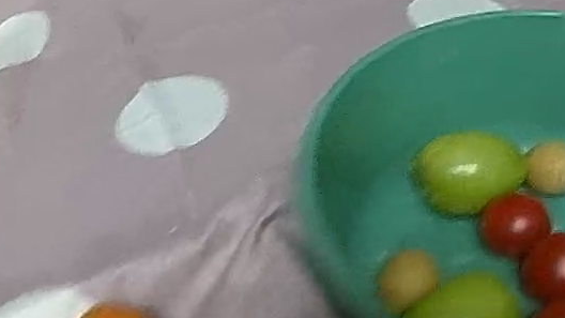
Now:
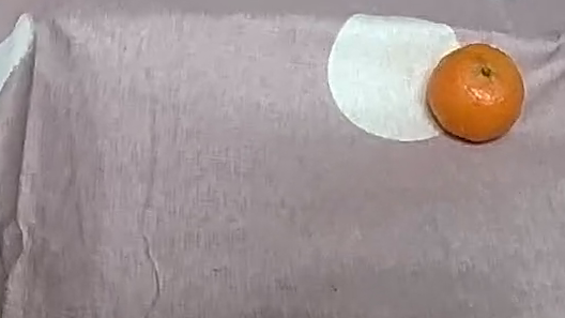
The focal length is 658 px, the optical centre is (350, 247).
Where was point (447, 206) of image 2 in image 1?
out of view
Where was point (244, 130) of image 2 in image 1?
out of view
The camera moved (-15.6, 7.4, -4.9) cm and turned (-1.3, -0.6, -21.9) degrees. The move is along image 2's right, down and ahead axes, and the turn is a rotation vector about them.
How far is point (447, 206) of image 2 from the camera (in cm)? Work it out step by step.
In image 1: out of view, so can't triangulate
Depth by eye ~ 26.7 cm
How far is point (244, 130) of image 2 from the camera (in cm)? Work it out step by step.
In image 1: out of view, so can't triangulate
Depth by eye ~ 26.8 cm
